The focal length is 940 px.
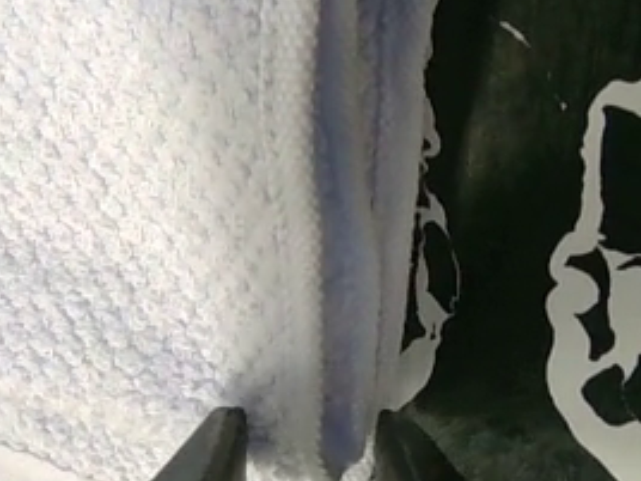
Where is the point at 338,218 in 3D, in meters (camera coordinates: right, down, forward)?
(0.002, -0.003, 0.124)

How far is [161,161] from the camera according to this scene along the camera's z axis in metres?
0.130

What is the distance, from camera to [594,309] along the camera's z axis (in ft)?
0.454

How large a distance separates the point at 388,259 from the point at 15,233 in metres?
0.058

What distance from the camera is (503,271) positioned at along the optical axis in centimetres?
14.2

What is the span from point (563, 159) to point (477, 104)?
0.014 meters

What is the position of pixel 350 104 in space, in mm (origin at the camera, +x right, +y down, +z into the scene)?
(4, -17, 118)

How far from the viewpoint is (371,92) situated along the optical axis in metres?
0.125

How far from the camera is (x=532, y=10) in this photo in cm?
12.8

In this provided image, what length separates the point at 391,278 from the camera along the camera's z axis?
14.0 cm

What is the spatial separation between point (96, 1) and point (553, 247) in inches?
2.84

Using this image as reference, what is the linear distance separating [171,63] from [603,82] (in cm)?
5.7

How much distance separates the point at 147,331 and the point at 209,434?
0.070 ft

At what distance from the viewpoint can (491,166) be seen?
137 mm

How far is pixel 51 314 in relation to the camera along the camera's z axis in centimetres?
14.9

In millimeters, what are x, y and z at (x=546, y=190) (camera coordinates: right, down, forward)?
(32, -7, 135)

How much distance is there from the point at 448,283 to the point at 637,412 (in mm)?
35

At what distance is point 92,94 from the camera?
0.131 meters
